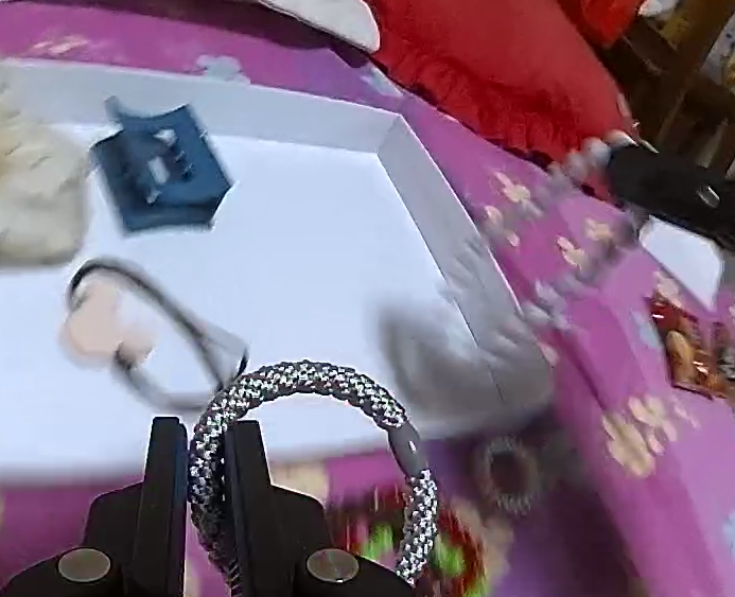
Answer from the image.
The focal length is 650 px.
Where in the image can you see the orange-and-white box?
I can't answer that: there isn't an orange-and-white box in the photo.

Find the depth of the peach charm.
246 mm.

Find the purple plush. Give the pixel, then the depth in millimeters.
This image doesn't seem to have a purple plush in it.

